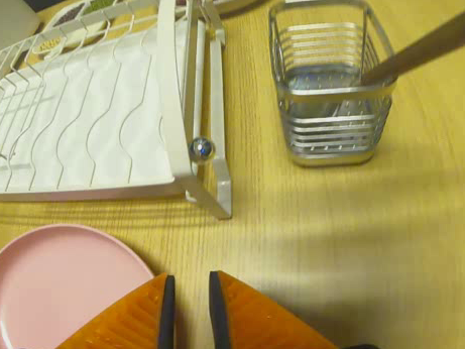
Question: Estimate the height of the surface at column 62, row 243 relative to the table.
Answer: about 18 mm

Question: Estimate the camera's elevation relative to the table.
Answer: about 229 mm

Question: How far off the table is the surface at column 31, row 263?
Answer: about 16 mm

